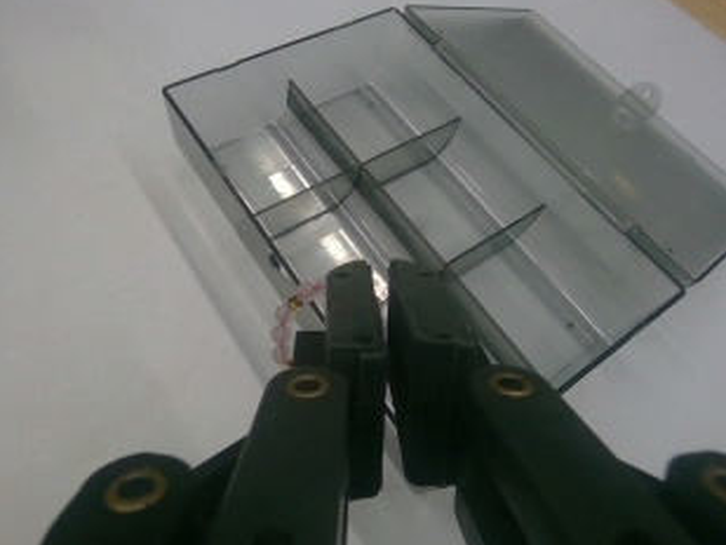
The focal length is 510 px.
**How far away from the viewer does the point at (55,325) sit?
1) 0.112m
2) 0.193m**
2

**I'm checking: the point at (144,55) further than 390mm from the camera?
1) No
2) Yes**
1

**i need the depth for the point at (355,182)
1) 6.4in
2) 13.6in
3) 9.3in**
3

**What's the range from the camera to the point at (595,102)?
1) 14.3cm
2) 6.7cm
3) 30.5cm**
3

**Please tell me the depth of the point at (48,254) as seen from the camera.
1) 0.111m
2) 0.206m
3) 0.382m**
2

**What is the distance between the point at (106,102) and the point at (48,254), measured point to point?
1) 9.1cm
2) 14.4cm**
1

